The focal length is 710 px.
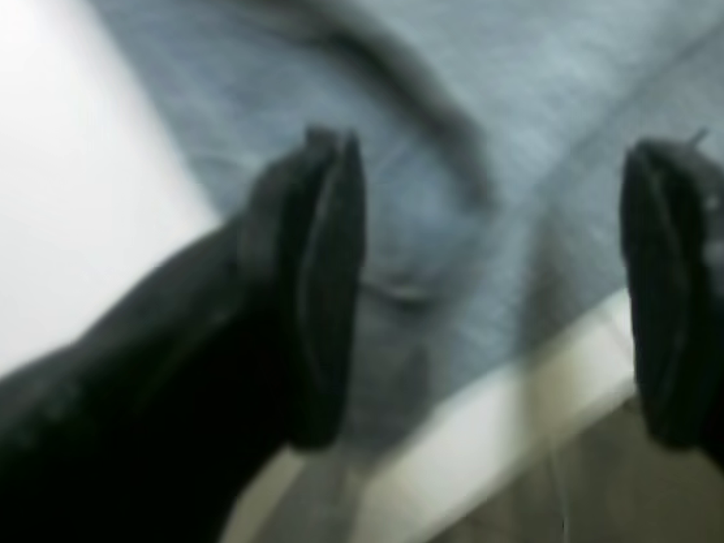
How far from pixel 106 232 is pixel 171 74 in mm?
39

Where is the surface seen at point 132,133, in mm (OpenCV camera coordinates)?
(-51, -32, 173)

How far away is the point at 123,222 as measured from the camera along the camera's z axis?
0.583 feet

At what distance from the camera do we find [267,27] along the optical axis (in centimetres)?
17.5

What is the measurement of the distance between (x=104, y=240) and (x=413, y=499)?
0.106 m

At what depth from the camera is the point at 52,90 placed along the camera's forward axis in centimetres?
16.8

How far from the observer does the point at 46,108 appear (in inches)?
6.65

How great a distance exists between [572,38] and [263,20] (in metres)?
0.080

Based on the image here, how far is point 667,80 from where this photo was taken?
19.1cm

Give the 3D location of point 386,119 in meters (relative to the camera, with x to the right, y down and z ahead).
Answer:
(0.007, -0.039, 0.183)

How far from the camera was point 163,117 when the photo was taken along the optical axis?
17.4cm

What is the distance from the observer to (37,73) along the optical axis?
16.7 centimetres

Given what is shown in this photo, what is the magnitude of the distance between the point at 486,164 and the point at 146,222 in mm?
84

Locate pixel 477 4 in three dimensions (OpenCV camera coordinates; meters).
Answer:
(0.030, -0.069, 0.179)

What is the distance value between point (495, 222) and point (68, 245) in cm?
10.2

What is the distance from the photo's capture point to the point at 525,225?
19.0 cm

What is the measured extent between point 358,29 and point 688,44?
0.097 meters

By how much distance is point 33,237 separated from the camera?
6.89 inches
